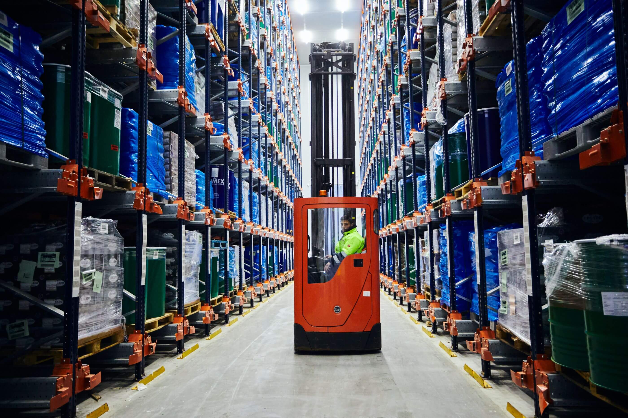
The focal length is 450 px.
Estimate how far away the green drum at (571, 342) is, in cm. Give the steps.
Edges: (566, 308), (571, 368)
Real size ≈ 35.3 cm
Apparent size = √((571 - 566)² + (368 - 308)²) = 60 px
Depth = focal length × real size / apparent size = 450 × 35.3 / 60 = 264.7 cm
